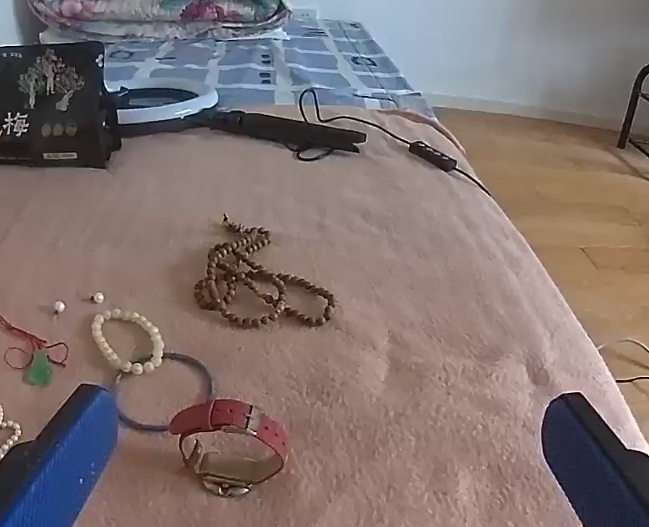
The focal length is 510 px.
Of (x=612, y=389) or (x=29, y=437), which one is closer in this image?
(x=29, y=437)

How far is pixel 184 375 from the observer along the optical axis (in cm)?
33.4

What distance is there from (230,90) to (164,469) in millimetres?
733

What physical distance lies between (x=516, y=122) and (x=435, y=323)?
5.690 feet

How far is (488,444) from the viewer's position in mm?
304

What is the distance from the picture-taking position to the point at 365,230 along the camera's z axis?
497 millimetres

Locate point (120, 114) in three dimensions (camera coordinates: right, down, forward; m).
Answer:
(-0.271, -0.196, 0.625)

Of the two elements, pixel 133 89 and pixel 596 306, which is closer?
pixel 133 89

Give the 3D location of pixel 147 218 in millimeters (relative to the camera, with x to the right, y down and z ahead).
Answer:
(-175, -44, 487)

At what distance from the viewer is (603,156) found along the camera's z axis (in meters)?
1.684

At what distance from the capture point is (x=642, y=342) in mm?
883

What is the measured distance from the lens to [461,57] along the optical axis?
1.794 m

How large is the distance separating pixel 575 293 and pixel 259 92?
2.492 feet

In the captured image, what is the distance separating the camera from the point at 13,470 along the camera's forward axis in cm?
7.3

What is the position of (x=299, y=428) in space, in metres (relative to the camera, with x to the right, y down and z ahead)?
(-0.016, 0.102, 0.308)

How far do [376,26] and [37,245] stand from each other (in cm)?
159.8

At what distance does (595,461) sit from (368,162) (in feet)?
1.899

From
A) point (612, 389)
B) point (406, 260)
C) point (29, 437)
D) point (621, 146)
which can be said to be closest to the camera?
point (29, 437)

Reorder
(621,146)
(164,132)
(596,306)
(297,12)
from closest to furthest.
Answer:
(164,132)
(596,306)
(297,12)
(621,146)

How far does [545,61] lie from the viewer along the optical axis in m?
1.808

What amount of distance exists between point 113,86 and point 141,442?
0.697m

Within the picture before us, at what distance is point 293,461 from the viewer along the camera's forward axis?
0.288 metres

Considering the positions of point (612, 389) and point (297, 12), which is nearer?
point (612, 389)
